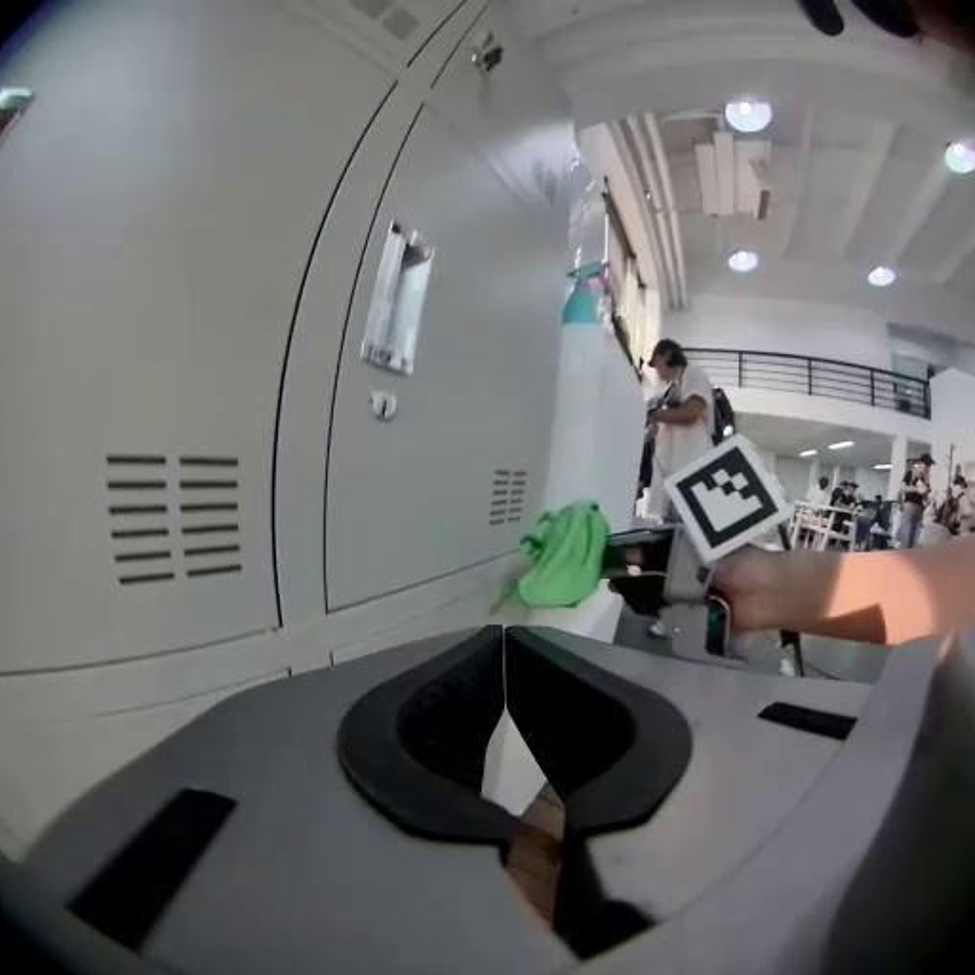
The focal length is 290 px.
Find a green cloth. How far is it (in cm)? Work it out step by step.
Position in the image: (562, 549)
Endpoints: (554, 606), (570, 504)
Apparent size = sqrt((570 - 554)**2 + (606 - 504)**2) = 103 px
Real size ~ 9.3 cm
Distance = focal length * real size / apparent size = 290 * 9.3 / 103 = 26.2 cm
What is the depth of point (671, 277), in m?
4.291
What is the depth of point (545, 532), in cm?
26.5
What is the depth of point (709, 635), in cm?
17.9
